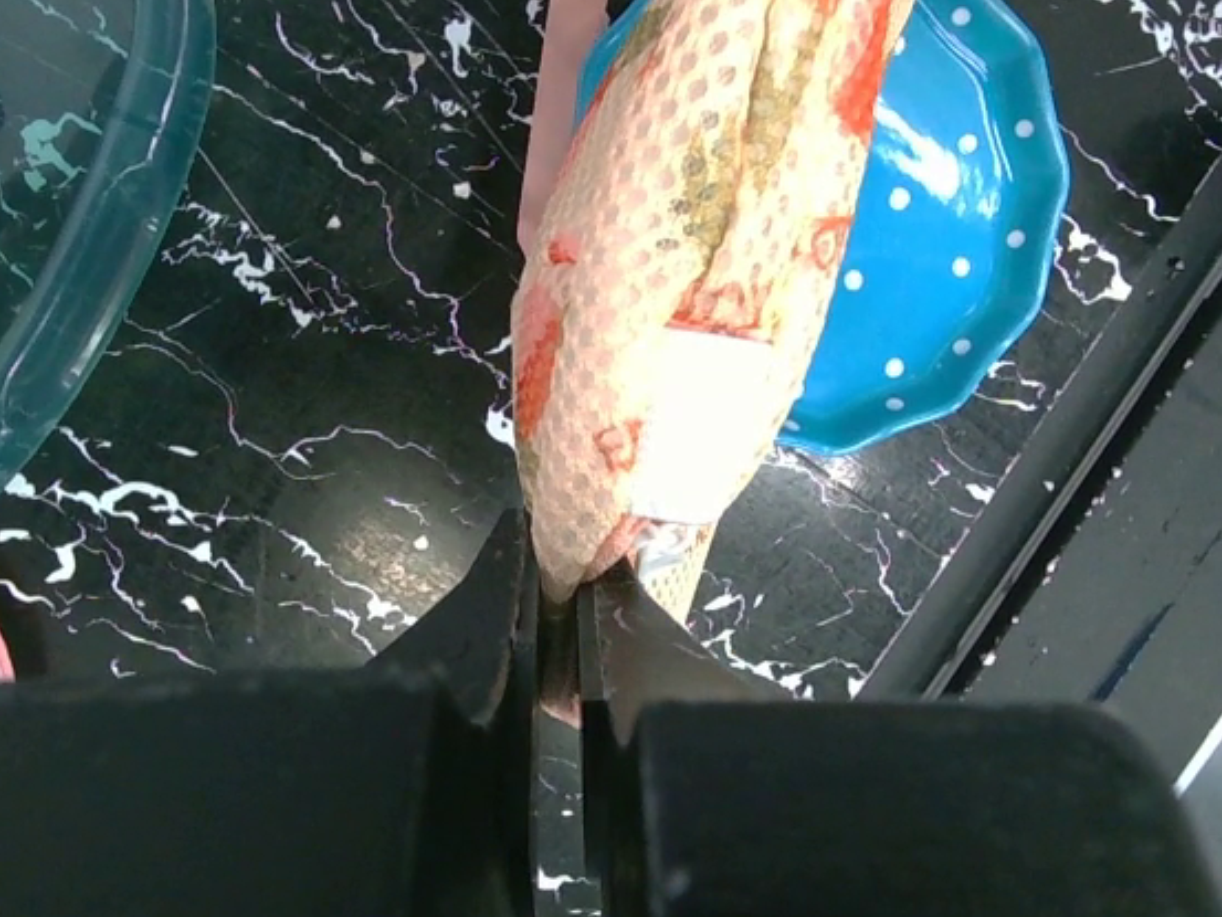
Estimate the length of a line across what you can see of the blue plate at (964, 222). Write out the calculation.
Physical size ≈ 16.2 cm
Edge pixels: (893, 431), (1013, 15)
Apparent size = √((1013 − 893)² + (431 − 15)²) = 433 px
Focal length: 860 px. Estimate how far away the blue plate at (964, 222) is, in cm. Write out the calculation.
Depth = focal length × physical size / apparent size = 860 × 16.2 / 433 = 32.2 cm
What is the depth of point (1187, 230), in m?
0.37
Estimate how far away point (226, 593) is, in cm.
33.1
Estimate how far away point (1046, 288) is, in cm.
36.3
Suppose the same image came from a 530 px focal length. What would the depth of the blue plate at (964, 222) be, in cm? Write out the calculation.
Depth = focal length × physical size / apparent size = 530 × 16.2 / 433 = 19.8 cm
